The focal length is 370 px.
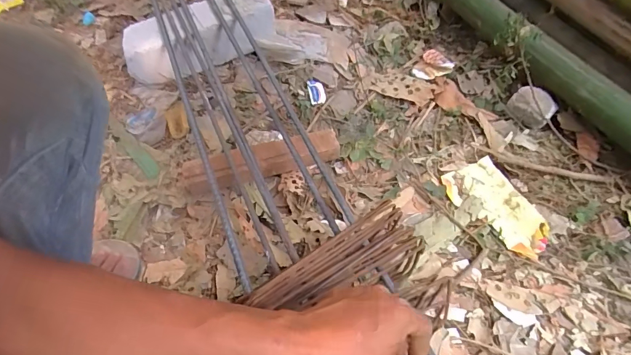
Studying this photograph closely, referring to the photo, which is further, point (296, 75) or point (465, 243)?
point (296, 75)

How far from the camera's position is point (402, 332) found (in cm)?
31.4

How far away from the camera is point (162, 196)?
637 mm

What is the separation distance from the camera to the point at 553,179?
65.9 cm

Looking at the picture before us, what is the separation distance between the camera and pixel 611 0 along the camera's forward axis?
0.65m

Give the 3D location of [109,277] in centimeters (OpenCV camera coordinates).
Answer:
(-16.8, 8.1, 29.3)

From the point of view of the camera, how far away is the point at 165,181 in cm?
68.8

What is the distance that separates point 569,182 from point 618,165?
84 mm

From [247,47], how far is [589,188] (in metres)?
0.69

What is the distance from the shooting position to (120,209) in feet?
2.08

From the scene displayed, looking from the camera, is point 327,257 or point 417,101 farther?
point 417,101

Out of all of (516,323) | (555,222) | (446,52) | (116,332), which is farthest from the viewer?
(446,52)

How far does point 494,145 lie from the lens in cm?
70.8

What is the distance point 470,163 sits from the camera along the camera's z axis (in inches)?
27.41

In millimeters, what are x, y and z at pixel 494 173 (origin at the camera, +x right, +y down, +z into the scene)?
(319, -7, 683)

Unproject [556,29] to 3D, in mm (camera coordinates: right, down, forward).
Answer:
(443, -272, 718)

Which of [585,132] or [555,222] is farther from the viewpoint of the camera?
[585,132]

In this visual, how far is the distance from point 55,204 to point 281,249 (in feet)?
1.15

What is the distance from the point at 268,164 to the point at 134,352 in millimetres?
419

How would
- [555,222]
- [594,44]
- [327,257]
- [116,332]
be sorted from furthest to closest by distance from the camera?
[594,44] → [555,222] → [327,257] → [116,332]

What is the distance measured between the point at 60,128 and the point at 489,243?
600mm

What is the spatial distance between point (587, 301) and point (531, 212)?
14.9 cm

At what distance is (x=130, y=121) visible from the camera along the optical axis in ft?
2.45
